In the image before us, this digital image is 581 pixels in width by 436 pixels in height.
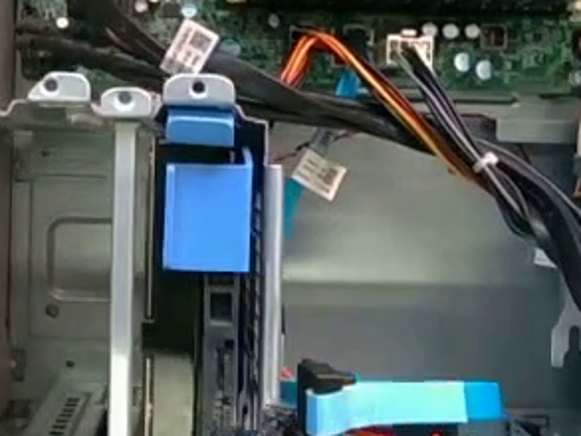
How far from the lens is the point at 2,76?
0.30 meters

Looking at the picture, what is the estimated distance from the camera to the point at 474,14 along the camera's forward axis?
33.7cm

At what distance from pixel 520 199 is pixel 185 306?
5.59 inches

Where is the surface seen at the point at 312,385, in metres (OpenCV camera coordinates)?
(0.004, 0.031, 0.152)

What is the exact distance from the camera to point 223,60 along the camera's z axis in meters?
0.26

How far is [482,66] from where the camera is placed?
1.092 ft

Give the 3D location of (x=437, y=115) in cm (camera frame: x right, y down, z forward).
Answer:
(5.2, -3.7, 28.9)

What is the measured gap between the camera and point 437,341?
0.37 m

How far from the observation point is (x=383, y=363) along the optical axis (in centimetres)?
36.4

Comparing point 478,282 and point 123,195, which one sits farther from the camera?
point 478,282

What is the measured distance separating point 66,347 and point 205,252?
0.17m

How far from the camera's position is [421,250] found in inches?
14.27

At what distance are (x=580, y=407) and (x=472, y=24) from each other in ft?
0.58

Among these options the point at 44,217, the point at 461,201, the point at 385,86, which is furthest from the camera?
the point at 461,201

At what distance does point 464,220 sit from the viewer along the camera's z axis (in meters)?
0.36

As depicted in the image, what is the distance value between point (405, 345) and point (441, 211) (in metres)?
0.06

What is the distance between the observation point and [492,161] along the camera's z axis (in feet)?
0.94

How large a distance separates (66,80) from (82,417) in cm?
16.3

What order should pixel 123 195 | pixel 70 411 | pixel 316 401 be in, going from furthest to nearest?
1. pixel 70 411
2. pixel 123 195
3. pixel 316 401

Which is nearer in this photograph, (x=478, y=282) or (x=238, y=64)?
(x=238, y=64)

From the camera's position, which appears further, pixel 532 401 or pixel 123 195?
pixel 532 401

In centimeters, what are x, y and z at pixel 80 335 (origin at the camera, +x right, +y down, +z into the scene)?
(-9.3, 5.2, 34.2)

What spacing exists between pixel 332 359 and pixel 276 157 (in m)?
0.11
